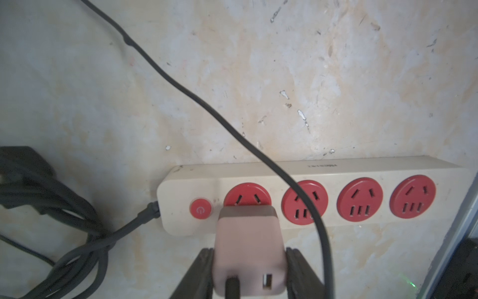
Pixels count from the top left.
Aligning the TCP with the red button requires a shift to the left.
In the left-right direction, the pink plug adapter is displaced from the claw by 0.1 inches to the right.
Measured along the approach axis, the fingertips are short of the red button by 1.2 inches.
